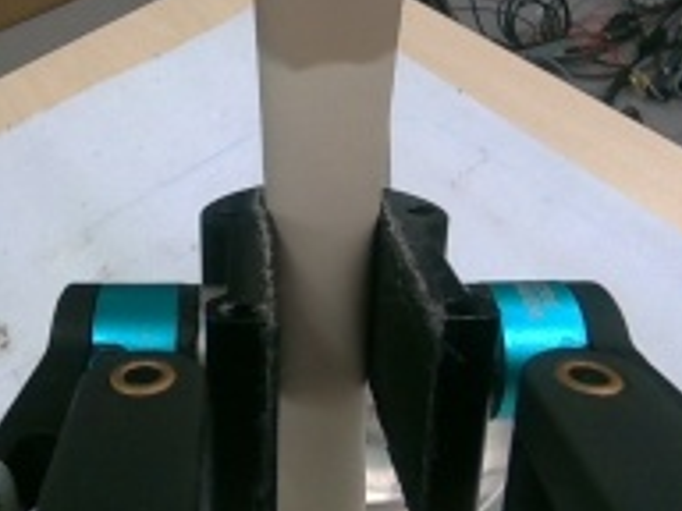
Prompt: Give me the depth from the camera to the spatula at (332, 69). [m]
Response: Roughly 0.08 meters from the viewpoint.

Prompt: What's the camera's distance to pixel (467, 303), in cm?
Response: 8 centimeters.

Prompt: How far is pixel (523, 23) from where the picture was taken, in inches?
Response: Maybe 67 inches.

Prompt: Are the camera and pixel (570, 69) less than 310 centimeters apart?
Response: Yes.

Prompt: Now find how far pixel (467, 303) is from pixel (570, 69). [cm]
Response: approx 161 centimeters

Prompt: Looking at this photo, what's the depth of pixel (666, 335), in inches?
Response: It's roughly 16 inches from the lens.

